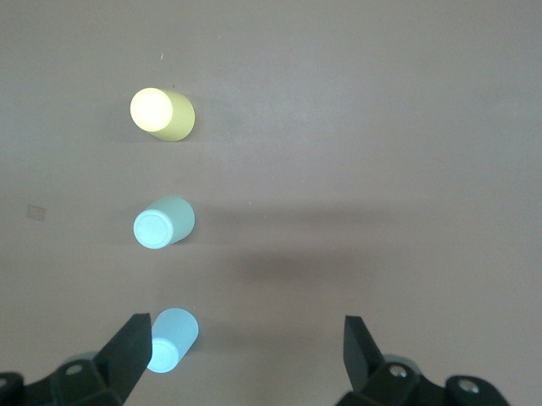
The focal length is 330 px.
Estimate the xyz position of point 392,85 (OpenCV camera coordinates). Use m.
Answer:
(0.182, -0.181, 0.497)

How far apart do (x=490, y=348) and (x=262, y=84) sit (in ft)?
1.92

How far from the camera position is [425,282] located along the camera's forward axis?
543mm

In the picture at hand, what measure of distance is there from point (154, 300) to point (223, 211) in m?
0.20

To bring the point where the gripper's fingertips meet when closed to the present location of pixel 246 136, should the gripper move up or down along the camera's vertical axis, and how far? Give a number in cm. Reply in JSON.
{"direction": "up", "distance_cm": 16.6}

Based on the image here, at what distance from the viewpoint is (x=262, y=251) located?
53.9 centimetres

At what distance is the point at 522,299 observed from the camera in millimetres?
545

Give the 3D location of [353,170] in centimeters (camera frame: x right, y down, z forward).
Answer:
(12.7, -5.4, 51.7)

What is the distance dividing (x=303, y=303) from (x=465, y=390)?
471 millimetres

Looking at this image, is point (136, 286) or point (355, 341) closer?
point (355, 341)

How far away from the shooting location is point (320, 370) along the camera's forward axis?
0.57 meters

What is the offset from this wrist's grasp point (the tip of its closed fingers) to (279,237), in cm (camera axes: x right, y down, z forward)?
(2.2, -0.6, 37.1)

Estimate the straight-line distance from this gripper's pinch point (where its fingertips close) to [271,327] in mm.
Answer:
422

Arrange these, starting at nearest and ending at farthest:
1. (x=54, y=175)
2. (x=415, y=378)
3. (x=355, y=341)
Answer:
(x=415, y=378) < (x=355, y=341) < (x=54, y=175)

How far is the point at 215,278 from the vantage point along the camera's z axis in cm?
54.7

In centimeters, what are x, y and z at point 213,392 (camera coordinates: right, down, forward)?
(-10.5, 33.4, 57.8)

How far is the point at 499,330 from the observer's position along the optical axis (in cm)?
55.4

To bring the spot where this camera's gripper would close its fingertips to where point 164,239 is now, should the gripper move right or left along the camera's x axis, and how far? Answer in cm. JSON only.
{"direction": "left", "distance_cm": 13.9}

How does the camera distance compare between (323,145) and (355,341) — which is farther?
(323,145)

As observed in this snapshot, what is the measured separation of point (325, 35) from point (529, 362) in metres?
0.64

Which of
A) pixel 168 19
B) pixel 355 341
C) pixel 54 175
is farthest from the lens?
pixel 54 175

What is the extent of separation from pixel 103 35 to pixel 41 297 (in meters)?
0.44

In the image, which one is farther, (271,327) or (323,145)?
(271,327)

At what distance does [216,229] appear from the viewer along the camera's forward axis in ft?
1.75

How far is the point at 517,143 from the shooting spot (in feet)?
1.66

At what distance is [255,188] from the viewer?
523mm

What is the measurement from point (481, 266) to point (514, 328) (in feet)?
0.42
